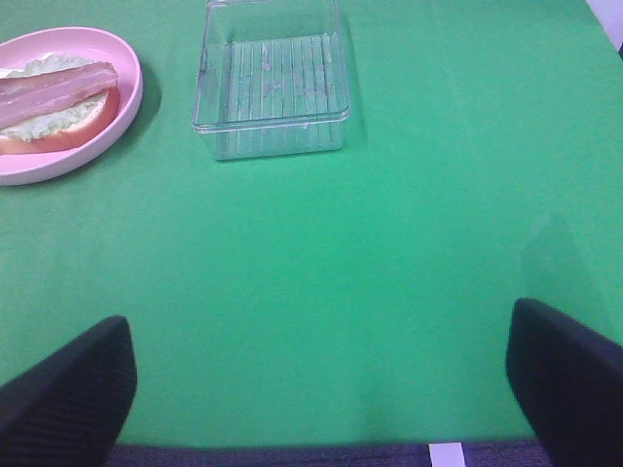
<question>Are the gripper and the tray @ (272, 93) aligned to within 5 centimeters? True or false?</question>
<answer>True.</answer>
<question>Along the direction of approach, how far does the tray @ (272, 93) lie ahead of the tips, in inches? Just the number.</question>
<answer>15.5</answer>
